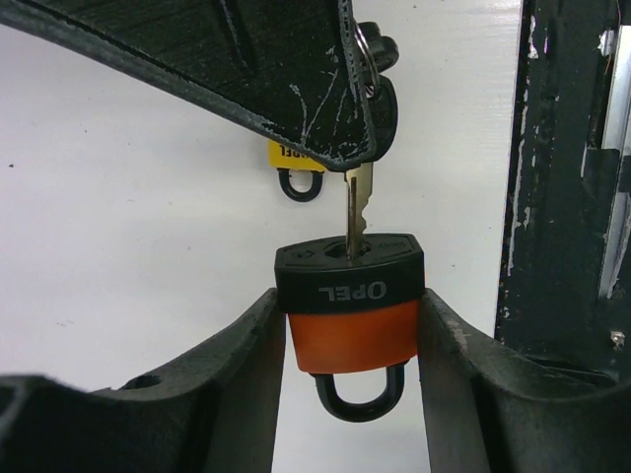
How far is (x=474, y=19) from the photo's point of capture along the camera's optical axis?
25.5 cm

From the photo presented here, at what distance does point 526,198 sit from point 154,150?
0.996 feet

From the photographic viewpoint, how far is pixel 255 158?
34.5cm

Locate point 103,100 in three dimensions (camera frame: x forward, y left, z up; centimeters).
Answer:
(38.5, 18.2, 11.8)

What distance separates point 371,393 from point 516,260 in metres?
0.175

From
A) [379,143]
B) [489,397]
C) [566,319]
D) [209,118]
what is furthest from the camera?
[209,118]

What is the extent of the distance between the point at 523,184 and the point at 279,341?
219mm

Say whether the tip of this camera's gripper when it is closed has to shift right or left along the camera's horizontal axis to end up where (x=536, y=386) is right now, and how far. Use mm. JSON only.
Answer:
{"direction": "right", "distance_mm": 20}

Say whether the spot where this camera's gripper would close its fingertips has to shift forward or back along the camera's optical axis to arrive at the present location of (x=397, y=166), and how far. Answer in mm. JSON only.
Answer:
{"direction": "forward", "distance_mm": 154}

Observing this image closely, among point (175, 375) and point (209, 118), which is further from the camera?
point (209, 118)

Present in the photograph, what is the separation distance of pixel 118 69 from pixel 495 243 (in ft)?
0.889

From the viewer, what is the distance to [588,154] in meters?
0.251

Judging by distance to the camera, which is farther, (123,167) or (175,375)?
(123,167)

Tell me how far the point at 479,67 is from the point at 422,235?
0.120 m

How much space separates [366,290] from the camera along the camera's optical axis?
0.124m

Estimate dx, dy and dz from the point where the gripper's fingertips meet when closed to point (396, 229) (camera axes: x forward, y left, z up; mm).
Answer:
(169, -49, 25)

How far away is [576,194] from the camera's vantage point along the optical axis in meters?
0.260

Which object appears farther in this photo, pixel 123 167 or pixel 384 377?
pixel 123 167

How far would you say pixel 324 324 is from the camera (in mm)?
128

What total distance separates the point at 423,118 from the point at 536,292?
14.7 cm

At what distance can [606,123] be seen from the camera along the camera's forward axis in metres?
0.242

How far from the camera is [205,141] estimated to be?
35.8cm

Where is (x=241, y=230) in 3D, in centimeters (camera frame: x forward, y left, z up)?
(37.2, 6.2, 0.5)

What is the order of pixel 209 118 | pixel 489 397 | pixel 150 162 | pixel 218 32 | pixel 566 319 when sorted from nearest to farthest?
pixel 489 397 < pixel 218 32 < pixel 566 319 < pixel 209 118 < pixel 150 162

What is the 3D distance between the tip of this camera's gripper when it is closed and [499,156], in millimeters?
182

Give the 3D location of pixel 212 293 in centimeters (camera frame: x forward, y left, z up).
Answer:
(40.7, 9.4, -5.3)

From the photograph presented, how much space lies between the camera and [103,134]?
0.398 meters
